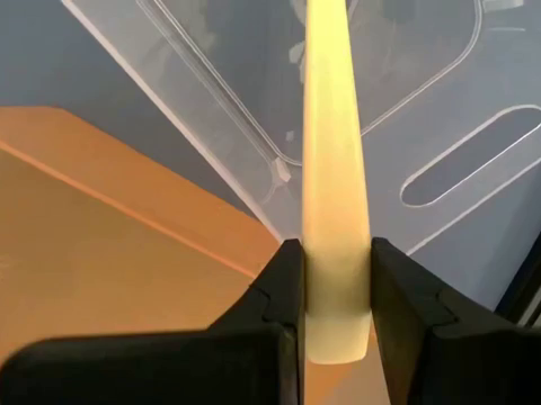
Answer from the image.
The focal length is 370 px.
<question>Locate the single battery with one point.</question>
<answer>I'd need a view that shows the single battery, and this one doesn't.</answer>
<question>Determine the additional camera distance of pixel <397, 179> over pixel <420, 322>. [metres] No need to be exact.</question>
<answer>by 0.13 m</answer>
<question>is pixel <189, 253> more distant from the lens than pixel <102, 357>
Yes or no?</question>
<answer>Yes</answer>
